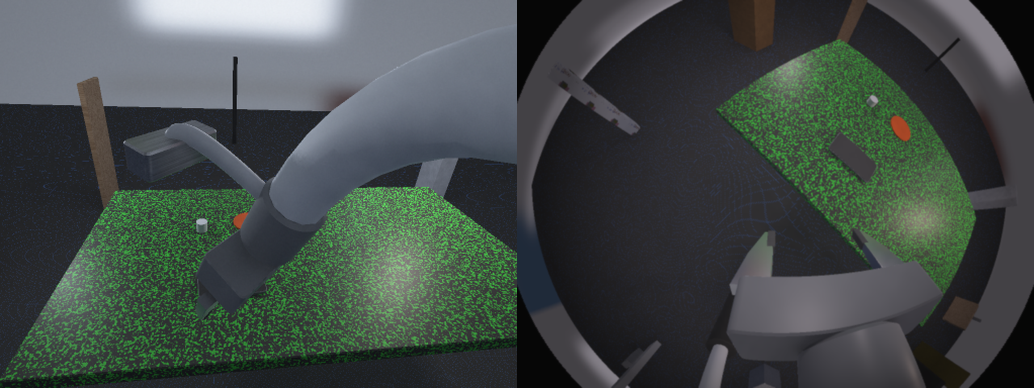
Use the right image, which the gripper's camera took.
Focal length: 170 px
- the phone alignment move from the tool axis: right by 16.1 centimeters; up by 3.9 centimeters
